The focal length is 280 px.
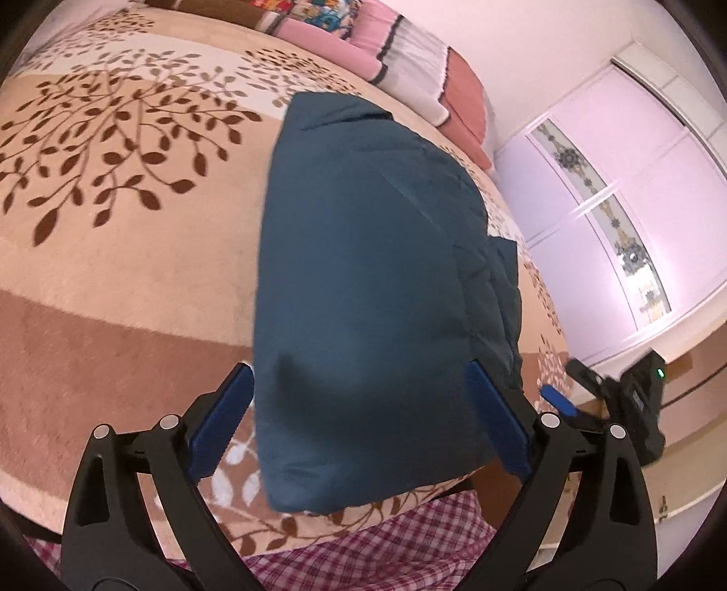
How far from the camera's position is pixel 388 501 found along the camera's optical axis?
7.81 inches

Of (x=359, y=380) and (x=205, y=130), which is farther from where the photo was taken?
(x=205, y=130)

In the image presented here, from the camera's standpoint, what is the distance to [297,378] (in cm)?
13.3

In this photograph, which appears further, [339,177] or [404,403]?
[339,177]

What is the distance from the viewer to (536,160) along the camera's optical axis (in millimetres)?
1535

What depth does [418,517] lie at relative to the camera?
244 millimetres

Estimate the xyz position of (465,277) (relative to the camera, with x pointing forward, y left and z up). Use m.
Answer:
(0.166, -0.067, 0.008)

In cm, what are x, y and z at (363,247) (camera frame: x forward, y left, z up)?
(14.9, -0.2, 2.4)

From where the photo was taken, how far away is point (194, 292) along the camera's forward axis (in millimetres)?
178

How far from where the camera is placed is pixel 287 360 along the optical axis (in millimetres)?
139

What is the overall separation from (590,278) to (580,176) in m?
0.697

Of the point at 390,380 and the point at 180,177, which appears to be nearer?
the point at 390,380

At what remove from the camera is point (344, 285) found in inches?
5.63

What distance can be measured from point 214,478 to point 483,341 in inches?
7.87

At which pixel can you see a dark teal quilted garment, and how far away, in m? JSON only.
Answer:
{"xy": [368, 273], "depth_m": 0.144}

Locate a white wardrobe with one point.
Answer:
[614, 218]

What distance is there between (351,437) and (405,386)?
3.6 cm

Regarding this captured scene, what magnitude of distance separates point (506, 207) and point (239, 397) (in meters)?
1.268

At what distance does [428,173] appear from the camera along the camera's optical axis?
0.184m
